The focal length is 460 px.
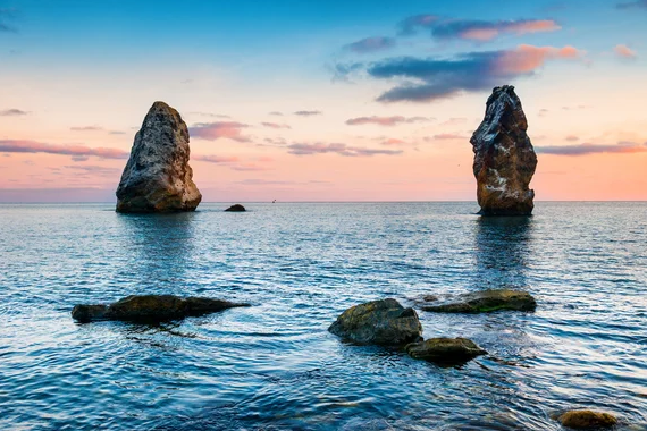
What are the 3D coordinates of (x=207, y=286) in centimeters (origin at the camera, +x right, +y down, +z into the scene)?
(-780, 477, 3095)

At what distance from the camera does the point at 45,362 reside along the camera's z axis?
50.3 ft

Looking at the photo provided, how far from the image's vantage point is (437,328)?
65.4 feet

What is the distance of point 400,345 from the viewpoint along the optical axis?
57.1 feet

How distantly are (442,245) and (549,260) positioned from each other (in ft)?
50.7

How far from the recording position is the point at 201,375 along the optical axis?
14.2 meters

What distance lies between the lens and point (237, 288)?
30.1 m

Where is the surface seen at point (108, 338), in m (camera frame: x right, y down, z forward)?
(-8.49, 4.87, 18.19)

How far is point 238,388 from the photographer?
13.1 meters

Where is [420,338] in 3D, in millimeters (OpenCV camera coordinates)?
(3744, 4759, 17830)

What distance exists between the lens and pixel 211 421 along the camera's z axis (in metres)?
11.0

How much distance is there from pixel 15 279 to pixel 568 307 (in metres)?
35.0

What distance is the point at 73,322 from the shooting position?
67.3 ft

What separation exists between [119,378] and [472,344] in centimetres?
1177

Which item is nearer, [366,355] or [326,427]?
[326,427]

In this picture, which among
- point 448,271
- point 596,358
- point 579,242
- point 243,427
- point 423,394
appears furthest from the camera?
point 579,242

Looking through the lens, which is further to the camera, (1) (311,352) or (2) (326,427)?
(1) (311,352)

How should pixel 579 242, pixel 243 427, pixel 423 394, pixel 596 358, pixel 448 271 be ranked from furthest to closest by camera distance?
1. pixel 579 242
2. pixel 448 271
3. pixel 596 358
4. pixel 423 394
5. pixel 243 427

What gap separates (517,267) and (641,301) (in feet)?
46.7

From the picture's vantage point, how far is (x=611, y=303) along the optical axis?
81.3ft

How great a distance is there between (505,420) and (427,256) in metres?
36.1

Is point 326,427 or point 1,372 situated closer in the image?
point 326,427

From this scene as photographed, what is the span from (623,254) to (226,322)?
42951 millimetres
